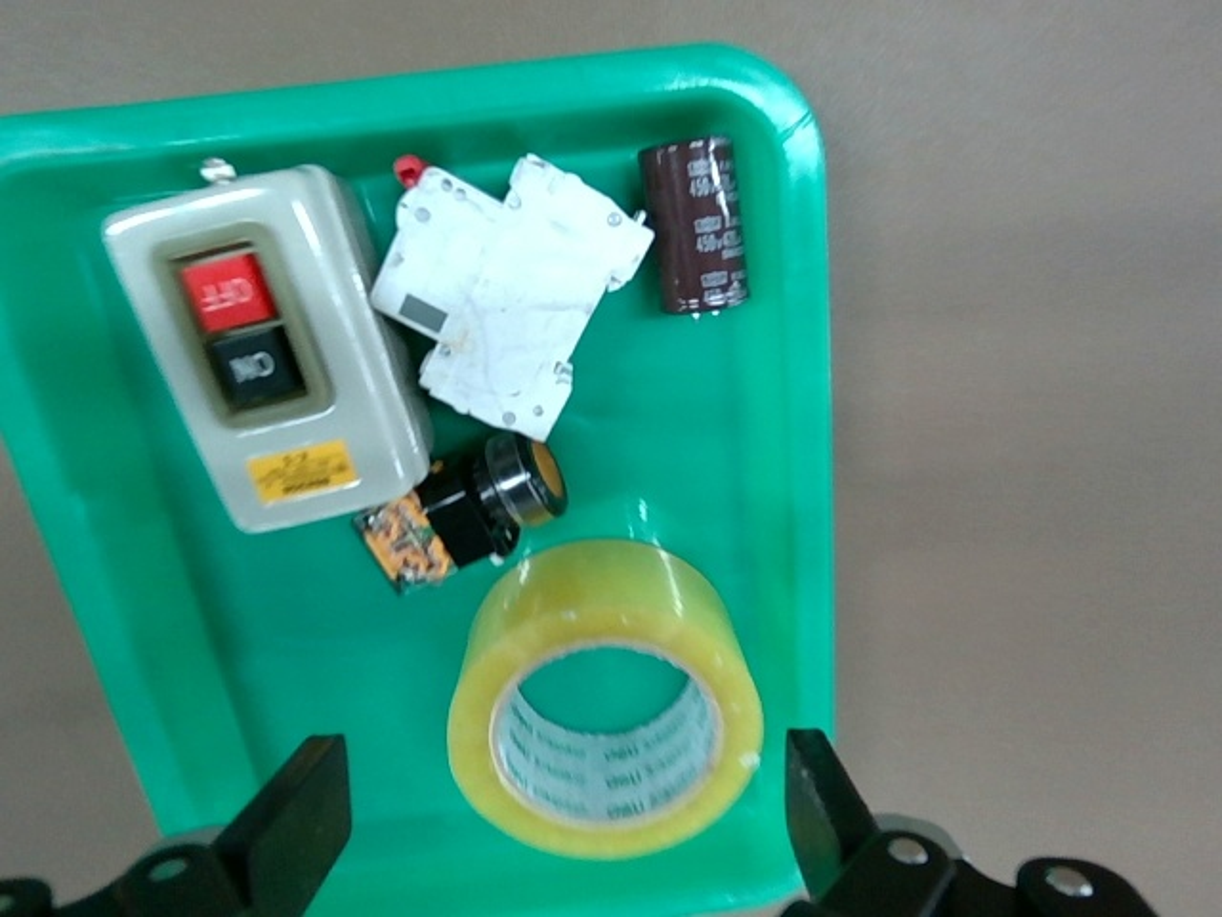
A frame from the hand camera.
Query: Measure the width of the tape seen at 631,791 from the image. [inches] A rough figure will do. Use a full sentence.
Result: Side to side, the width of the tape seen at 631,791 is about 4 in.
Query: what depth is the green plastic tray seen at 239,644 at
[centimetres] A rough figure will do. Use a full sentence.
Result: From where the picture was taken, the green plastic tray seen at 239,644 is about 29 cm away.
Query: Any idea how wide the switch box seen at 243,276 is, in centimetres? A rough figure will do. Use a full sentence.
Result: The estimated width of the switch box seen at 243,276 is 6 cm.
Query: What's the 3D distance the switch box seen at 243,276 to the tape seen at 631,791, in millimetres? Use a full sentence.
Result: The switch box seen at 243,276 and the tape seen at 631,791 are 225 mm apart.
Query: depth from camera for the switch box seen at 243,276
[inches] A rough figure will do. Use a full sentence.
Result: The switch box seen at 243,276 sits 8 in from the camera.
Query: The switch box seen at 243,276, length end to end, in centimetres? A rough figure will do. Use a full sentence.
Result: Measured along its longest side, the switch box seen at 243,276 is about 10 cm.
